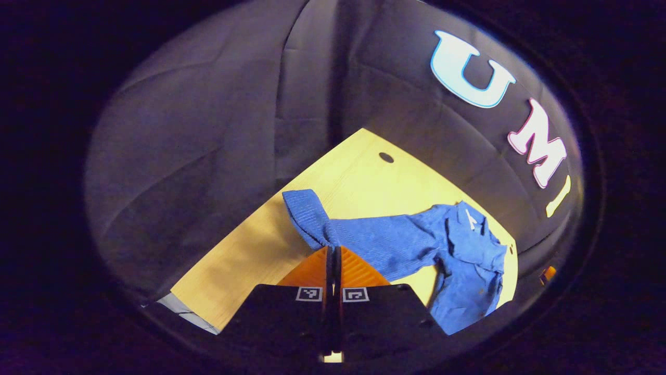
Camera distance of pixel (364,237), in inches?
Somewhere near 11.3 inches.
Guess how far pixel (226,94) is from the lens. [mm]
348 millimetres, roughly.
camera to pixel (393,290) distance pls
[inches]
Pixel (393,290) sits about 2.7 inches away.
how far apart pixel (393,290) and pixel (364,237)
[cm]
roughly 22.2 centimetres
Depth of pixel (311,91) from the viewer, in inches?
Approximately 21.3 inches.
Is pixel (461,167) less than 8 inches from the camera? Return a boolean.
False
